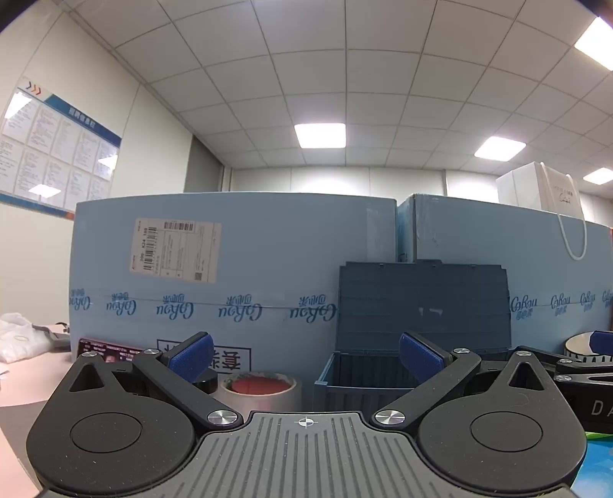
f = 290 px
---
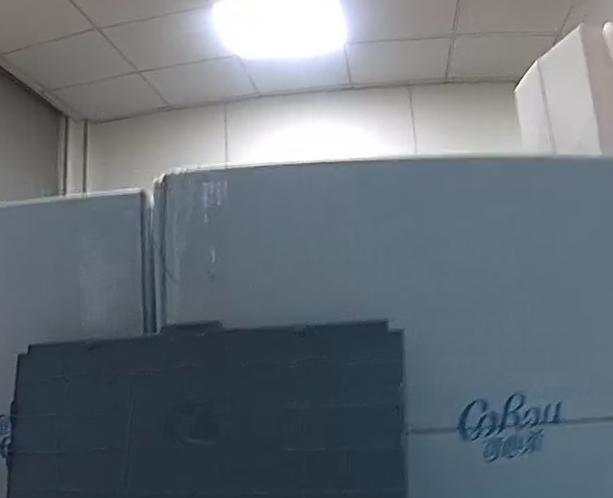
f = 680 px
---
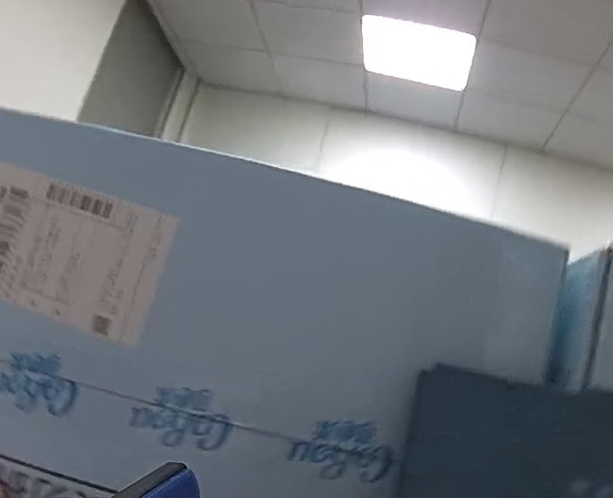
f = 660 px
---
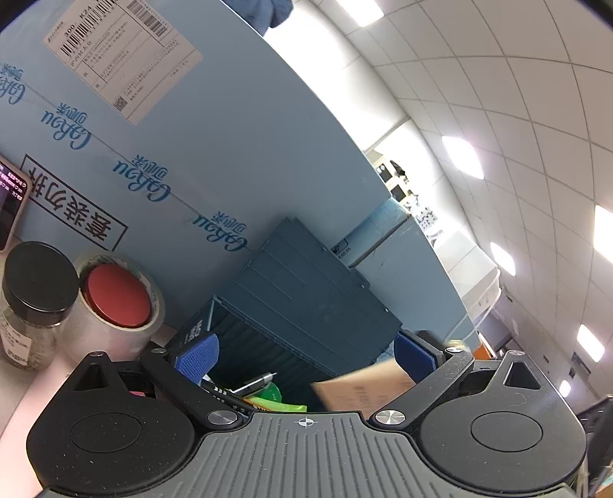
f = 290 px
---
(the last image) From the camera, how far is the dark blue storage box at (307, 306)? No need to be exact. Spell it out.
Twenty-seven centimetres
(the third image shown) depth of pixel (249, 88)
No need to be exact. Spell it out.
Four hundred thirty centimetres
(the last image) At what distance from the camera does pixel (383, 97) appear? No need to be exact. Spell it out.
Three hundred thirty-five centimetres
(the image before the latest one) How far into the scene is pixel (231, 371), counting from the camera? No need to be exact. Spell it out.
Thirty-three centimetres
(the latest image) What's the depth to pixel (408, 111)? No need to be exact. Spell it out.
Three hundred forty-eight centimetres
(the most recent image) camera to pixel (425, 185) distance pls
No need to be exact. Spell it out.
Four hundred sixteen centimetres
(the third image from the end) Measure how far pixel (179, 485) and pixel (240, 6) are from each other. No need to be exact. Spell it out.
Three hundred five centimetres
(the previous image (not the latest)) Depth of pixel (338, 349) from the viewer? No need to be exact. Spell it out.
Thirty-three centimetres
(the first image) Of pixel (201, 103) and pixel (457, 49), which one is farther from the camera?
Pixel (201, 103)
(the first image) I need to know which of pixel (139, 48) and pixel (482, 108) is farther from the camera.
Pixel (482, 108)
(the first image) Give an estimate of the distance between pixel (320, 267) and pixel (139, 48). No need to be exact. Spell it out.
Two hundred forty-two centimetres
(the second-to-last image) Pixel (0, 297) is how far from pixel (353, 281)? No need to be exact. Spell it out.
Twenty centimetres
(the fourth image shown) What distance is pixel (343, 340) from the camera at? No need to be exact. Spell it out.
Thirty centimetres
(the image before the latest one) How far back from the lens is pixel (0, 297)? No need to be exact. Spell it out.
Thirty-four centimetres
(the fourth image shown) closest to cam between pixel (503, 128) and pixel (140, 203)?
Pixel (140, 203)
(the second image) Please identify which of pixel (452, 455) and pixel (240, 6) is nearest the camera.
Pixel (452, 455)
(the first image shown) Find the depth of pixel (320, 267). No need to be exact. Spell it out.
Thirty-three centimetres
